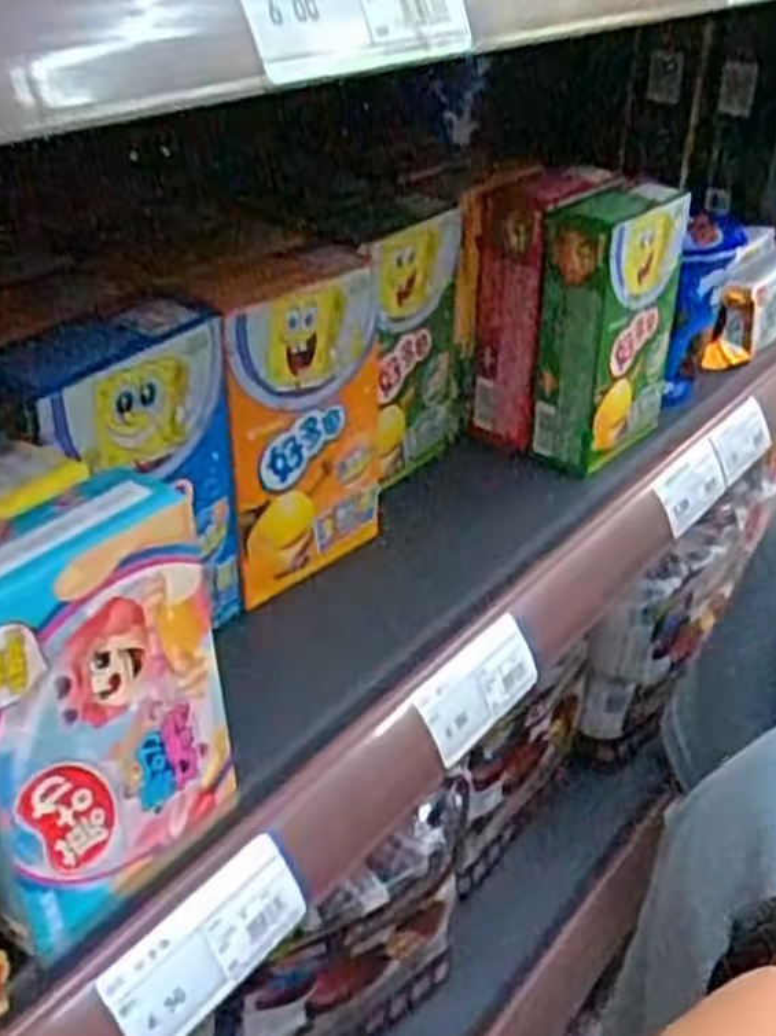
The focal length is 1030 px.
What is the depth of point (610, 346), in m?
0.575
